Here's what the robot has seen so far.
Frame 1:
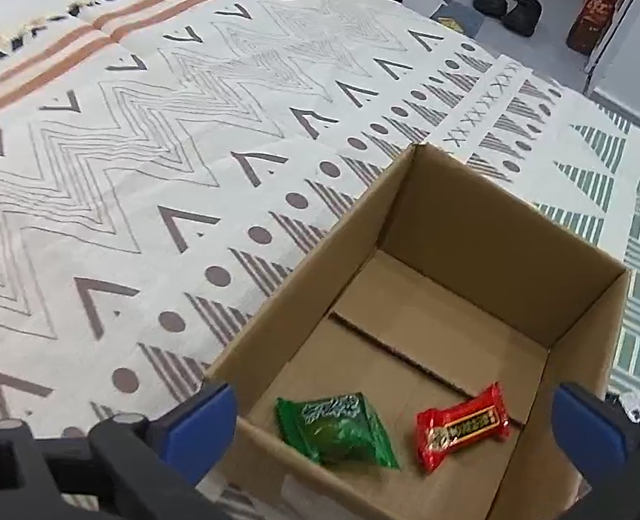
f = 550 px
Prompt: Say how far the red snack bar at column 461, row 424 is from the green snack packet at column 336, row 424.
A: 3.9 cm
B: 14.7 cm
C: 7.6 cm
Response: C

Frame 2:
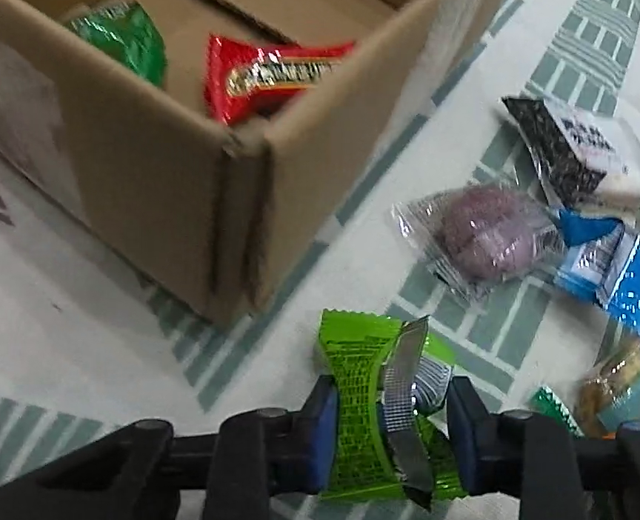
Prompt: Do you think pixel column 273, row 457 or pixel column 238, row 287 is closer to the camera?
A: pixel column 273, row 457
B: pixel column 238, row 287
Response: A

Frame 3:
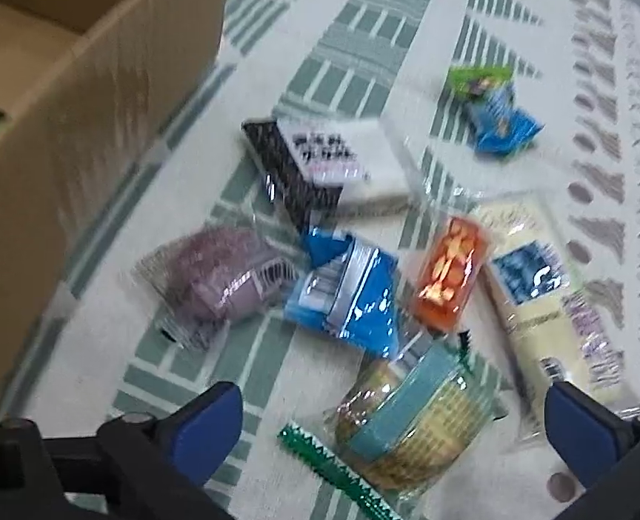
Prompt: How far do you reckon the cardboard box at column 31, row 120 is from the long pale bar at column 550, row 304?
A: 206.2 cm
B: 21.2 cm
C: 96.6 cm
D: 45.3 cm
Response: B

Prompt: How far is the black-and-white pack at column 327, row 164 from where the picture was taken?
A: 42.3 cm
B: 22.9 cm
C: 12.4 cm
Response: B

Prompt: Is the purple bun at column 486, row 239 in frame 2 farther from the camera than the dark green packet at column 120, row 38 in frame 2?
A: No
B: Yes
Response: B

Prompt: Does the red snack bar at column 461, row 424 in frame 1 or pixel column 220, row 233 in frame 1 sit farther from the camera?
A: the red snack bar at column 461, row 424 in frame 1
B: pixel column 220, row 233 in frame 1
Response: B

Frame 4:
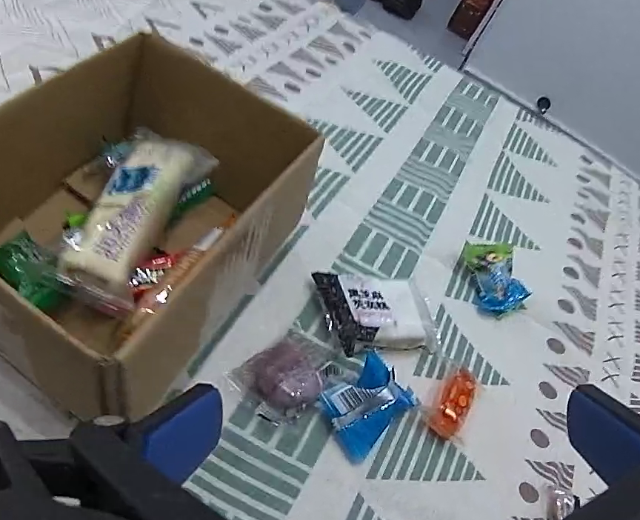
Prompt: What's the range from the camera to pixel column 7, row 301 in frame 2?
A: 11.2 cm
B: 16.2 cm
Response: B

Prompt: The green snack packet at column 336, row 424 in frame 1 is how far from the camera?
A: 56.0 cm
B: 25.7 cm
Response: B

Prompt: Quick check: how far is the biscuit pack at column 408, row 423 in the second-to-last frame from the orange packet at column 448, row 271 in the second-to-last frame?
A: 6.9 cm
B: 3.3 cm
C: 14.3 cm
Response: A

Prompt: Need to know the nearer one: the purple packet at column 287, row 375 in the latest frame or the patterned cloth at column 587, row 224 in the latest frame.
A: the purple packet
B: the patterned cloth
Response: A

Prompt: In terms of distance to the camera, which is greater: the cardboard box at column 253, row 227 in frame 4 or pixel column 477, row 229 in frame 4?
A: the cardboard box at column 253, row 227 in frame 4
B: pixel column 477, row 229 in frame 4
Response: B

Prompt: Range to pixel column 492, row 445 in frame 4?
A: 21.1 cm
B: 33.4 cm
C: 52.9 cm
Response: B

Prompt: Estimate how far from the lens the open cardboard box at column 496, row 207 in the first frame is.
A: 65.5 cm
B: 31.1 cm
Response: B

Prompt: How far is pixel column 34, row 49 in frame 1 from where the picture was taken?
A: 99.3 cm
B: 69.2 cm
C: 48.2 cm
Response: C

